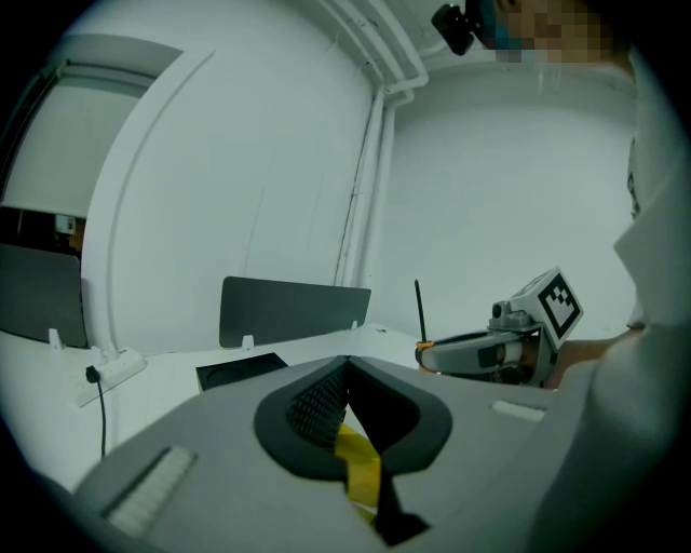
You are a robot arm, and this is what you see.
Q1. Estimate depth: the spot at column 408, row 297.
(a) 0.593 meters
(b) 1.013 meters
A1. (b)

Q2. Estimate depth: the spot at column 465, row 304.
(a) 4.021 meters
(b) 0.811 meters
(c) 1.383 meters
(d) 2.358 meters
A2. (b)

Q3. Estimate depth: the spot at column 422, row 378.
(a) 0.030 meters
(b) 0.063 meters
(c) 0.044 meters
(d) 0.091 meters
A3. (b)

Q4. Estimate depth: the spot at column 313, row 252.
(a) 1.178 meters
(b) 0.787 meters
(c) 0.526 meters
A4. (b)

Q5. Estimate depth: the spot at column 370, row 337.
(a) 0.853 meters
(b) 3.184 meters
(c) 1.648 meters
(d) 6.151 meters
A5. (a)

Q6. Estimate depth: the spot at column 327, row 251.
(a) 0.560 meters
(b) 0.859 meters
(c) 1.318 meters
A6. (b)

